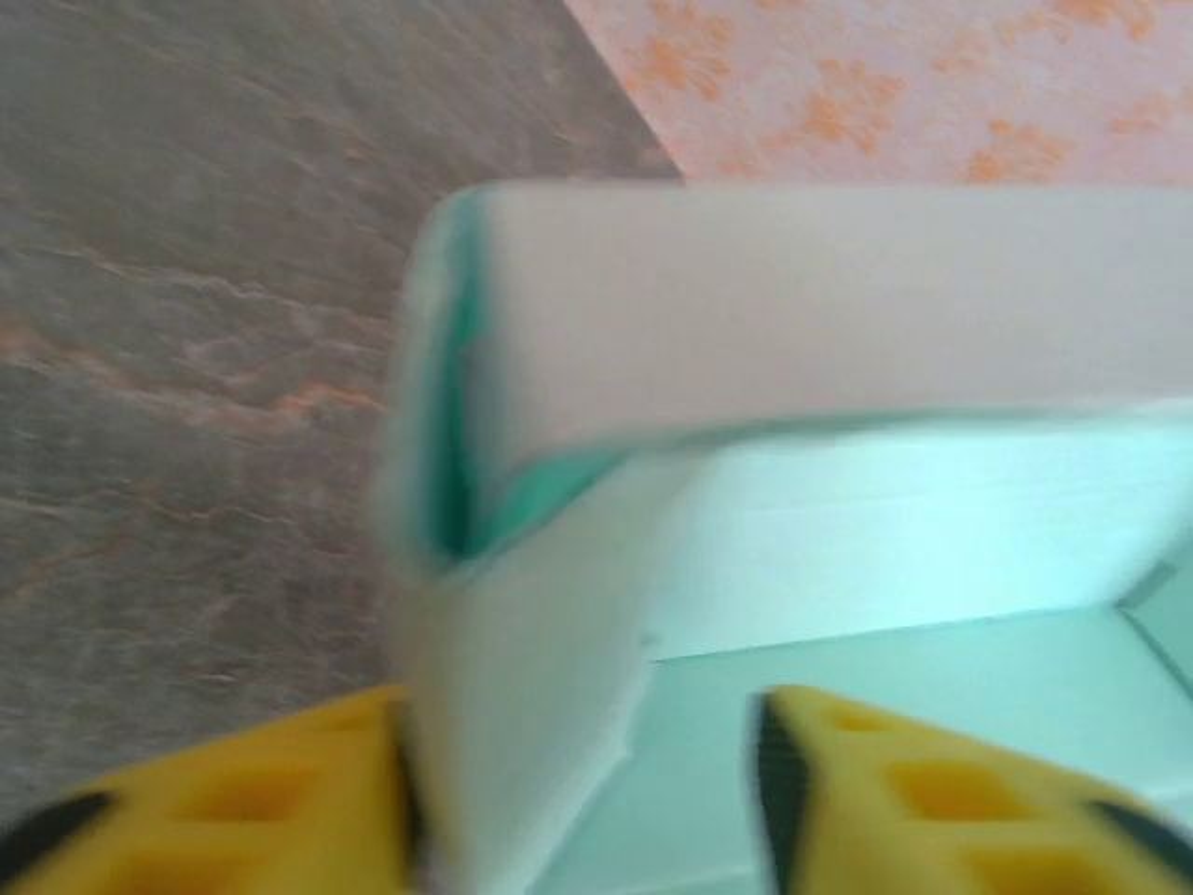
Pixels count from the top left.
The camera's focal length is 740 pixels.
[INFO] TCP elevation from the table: 5.7 inches.
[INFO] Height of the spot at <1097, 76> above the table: 8.0 inches.
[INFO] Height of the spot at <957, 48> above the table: 6.1 inches.
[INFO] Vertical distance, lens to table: 8.3 inches.
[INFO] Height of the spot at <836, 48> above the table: 4.1 inches.
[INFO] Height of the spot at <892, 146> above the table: 4.3 inches.
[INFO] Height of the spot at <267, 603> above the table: 0.0 inches.
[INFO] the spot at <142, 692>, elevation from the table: 0.0 inches.
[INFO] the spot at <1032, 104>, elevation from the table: 6.9 inches.
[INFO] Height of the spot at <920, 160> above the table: 4.7 inches.
